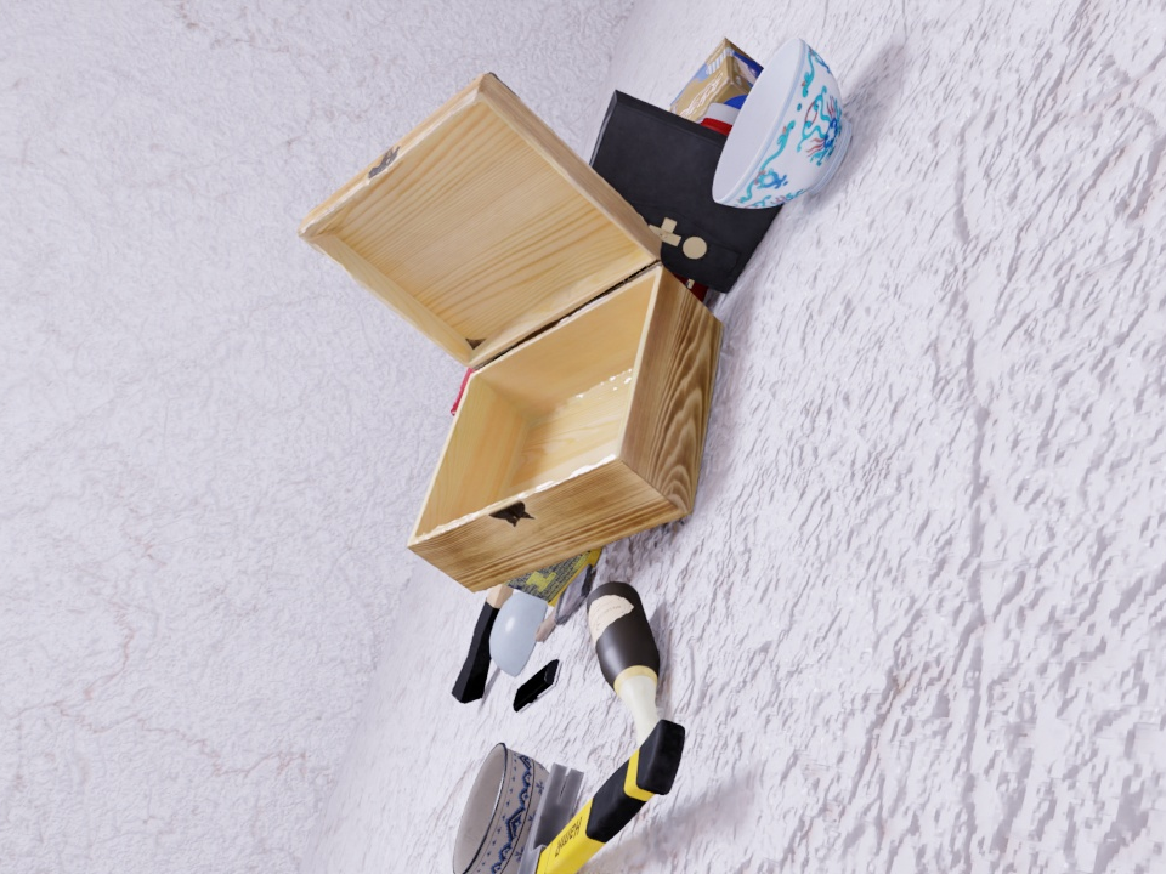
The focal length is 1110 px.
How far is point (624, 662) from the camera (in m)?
0.798
